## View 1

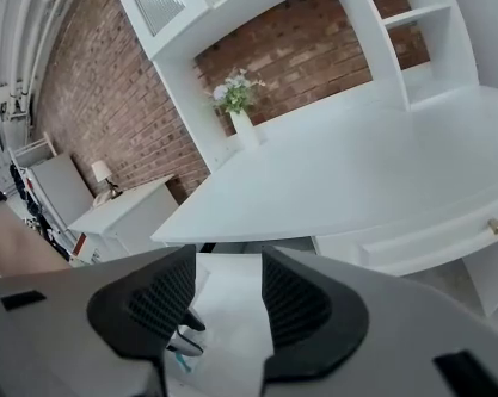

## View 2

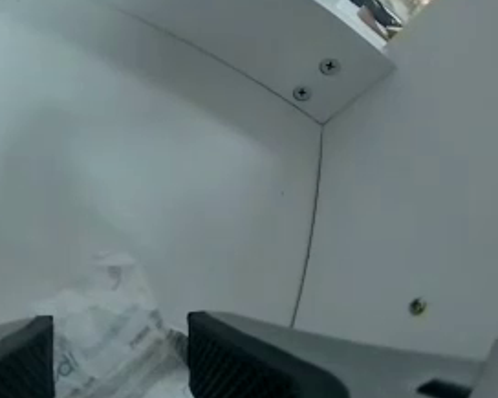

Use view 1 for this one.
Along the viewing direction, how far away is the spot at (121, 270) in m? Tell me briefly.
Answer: Approximately 0.064 m.
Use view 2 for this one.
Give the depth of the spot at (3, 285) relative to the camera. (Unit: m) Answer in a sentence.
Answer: That's 0.089 m.
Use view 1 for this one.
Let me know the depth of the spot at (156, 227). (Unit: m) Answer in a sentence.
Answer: It's 1.073 m away.
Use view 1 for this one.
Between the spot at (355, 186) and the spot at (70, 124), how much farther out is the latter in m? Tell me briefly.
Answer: By about 1.030 m.
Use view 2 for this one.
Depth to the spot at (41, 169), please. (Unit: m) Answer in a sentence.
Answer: I'd say 0.112 m.
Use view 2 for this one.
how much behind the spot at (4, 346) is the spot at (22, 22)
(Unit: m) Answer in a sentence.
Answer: The spot at (22, 22) is 0.071 m farther back.
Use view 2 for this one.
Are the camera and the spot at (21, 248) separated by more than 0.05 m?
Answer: yes
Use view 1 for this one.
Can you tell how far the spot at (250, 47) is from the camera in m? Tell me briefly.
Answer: 0.636 m, roughly.
